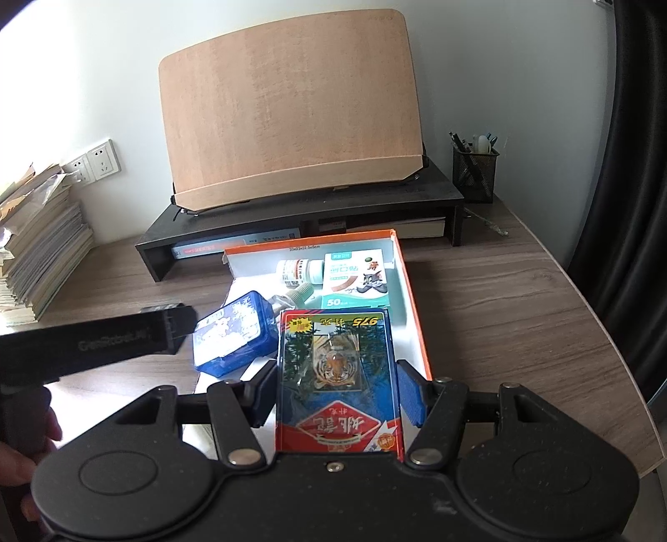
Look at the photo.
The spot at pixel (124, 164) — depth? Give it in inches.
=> 21
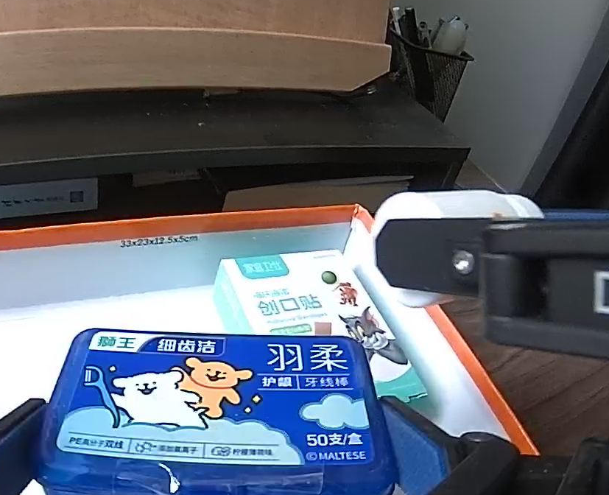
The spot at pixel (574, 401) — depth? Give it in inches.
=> 12
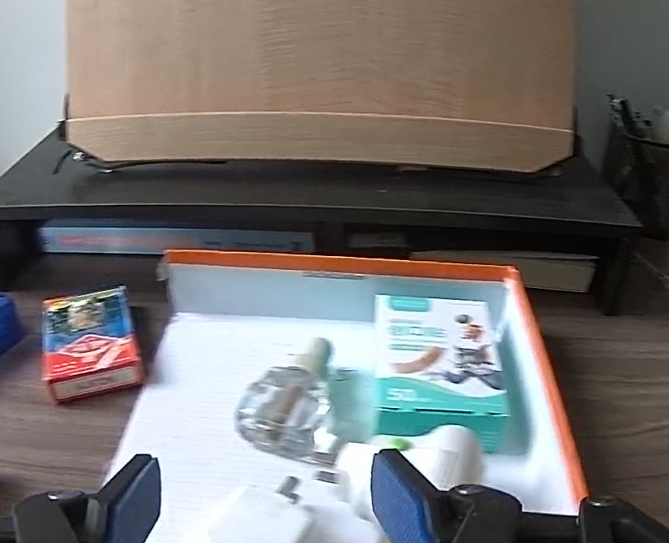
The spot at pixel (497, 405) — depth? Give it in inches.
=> 12
